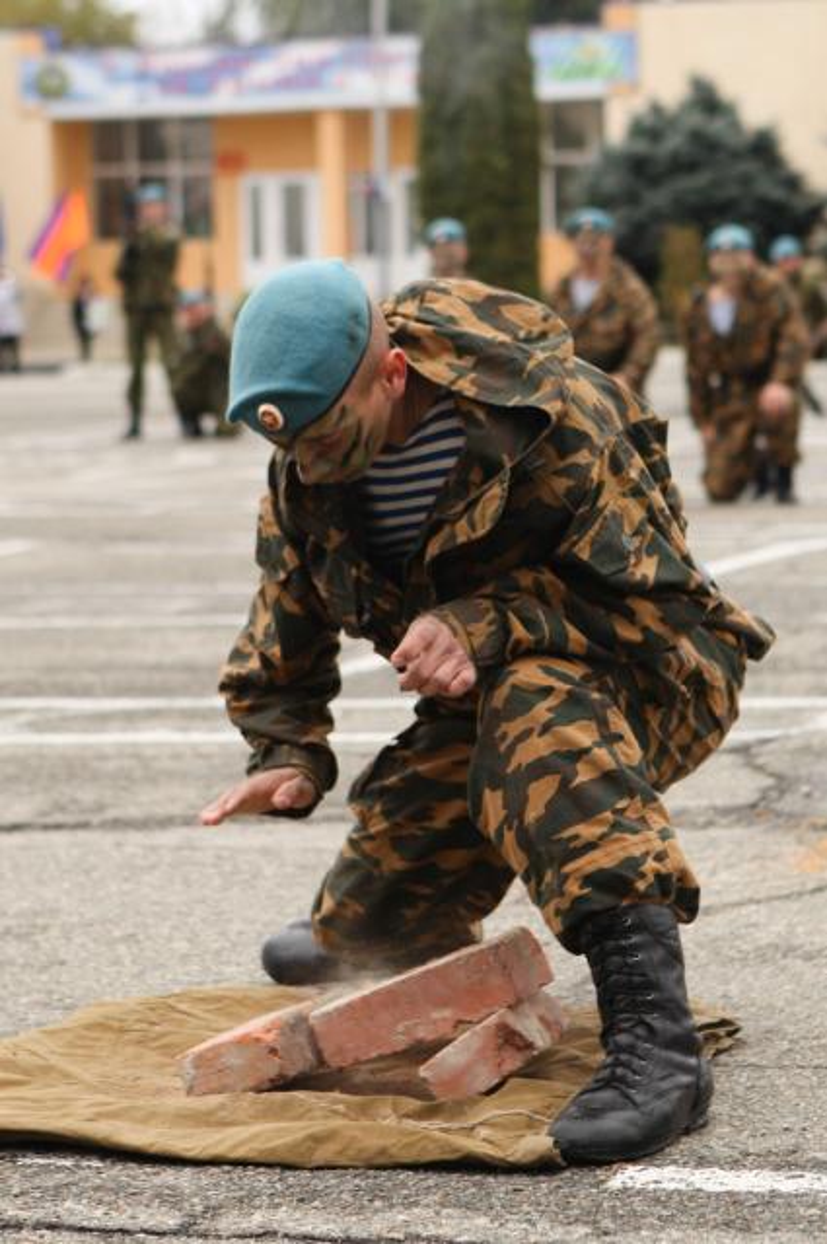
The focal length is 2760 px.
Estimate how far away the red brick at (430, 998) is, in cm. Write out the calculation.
Opposite edges: (316, 1048), (547, 958)
Actual size ≈ 39.4 cm
Size in pixels = sqrt((547 - 316)^2 + (1048 - 958)^2) = 248 px
Distance from the camera = focal length * actual size / size in pixels = 2760 * 39.4 / 248 = 438.5 cm
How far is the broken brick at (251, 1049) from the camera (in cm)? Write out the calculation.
Opposite edges: (184, 1082), (312, 1036)
Actual size ≈ 21.5 cm
Size in pixels = sqrt((312 - 184)^2 + (1082 - 1036)^2) = 136 px
Distance from the camera = focal length * actual size / size in pixels = 2760 * 21.5 / 136 = 436.3 cm
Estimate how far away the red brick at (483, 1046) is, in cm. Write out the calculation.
Opposite edges: (428, 1093), (558, 1002)
Actual size ≈ 24.6 cm
Size in pixels = sqrt((558 - 428)^2 + (1093 - 1002)^2) = 159 px
Distance from the camera = focal length * actual size / size in pixels = 2760 * 24.6 / 159 = 427.0 cm
